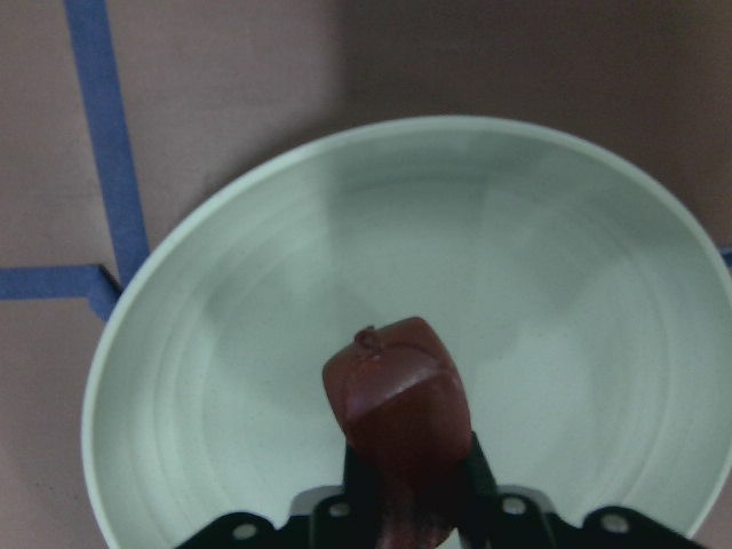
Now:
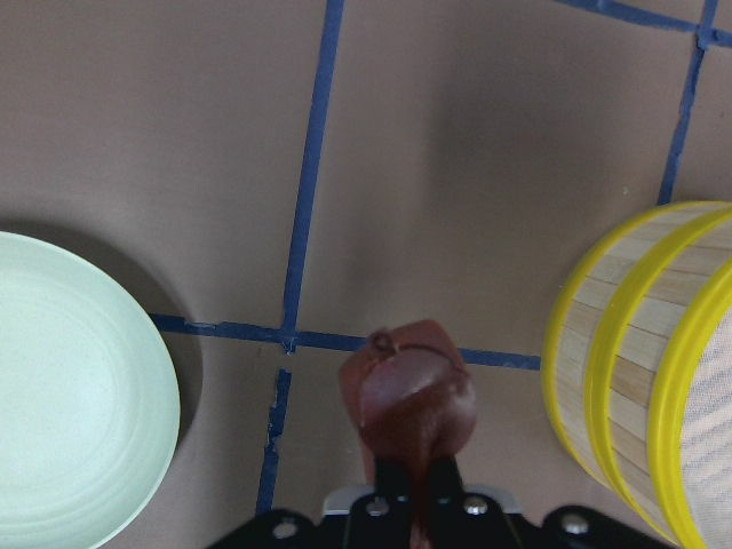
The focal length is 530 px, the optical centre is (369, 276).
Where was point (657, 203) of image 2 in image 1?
out of view
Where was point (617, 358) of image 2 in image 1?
out of view
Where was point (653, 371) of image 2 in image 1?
out of view
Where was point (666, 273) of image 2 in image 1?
out of view
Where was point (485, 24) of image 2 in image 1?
out of view
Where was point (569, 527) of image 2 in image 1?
on the gripper
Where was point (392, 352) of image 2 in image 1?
moved
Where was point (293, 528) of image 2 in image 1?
on the gripper
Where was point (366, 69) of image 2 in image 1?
out of view
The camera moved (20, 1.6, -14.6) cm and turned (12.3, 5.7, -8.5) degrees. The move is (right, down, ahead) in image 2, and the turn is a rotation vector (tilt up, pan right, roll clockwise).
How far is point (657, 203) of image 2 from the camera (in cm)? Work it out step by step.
In image 1: out of view, so can't triangulate
Depth by eye ≈ 36.9 cm
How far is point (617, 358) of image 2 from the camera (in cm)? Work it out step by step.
In image 1: out of view, so can't triangulate
Depth by eye ≈ 29.1 cm
